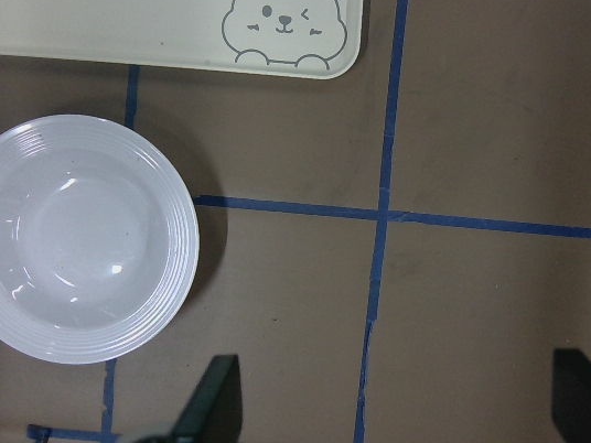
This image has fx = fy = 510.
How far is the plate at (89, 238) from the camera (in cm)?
46.0
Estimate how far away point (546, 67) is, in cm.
49.1
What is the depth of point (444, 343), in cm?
50.2
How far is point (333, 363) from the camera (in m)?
0.500
